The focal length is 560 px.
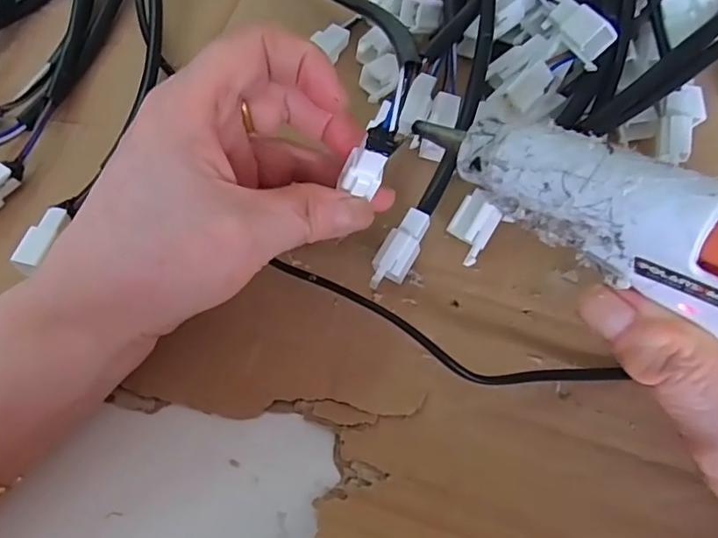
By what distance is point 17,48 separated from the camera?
0.289 m

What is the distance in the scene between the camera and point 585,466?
21.4 cm

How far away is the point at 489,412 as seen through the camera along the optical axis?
220 millimetres

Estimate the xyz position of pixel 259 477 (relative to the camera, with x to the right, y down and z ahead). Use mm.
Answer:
(-39, 81, 213)

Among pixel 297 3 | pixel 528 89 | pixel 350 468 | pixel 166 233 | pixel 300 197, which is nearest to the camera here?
pixel 166 233

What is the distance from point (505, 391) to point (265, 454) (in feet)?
0.320

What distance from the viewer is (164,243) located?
0.165 m

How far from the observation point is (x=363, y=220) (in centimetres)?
20.7

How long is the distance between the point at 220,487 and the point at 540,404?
0.129m

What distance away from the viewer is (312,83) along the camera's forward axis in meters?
0.193

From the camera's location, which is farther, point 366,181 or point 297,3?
point 297,3

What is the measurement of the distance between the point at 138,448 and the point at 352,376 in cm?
8.9

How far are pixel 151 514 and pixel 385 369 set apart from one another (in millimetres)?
105

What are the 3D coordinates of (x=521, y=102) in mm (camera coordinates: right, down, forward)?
(68, -70, 239)

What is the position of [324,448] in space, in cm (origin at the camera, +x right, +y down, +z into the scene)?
(-1.4, 7.1, 21.9)

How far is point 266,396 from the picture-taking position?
0.224 metres

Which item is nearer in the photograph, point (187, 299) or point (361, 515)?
point (187, 299)

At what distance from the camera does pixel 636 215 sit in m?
0.138

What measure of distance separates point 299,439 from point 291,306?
54mm

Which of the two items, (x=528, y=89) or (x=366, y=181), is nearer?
(x=366, y=181)

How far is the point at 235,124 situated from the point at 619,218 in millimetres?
124

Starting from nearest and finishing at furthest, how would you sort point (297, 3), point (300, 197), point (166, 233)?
point (166, 233) → point (300, 197) → point (297, 3)

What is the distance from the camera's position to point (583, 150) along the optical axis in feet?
0.482
